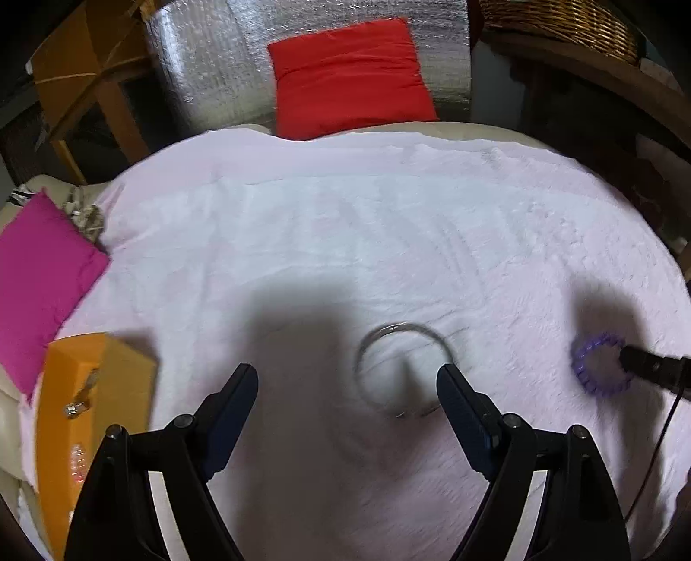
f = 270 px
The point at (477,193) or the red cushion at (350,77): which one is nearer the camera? Going with the point at (477,193).
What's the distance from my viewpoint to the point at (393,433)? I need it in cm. I'd estimate 13.8 cm.
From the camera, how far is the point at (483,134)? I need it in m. 0.411 m or so.
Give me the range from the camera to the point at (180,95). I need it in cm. 57.3 cm, roughly.
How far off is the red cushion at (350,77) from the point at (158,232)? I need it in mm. Around 550 mm, point to point.
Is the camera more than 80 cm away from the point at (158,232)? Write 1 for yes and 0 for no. 0
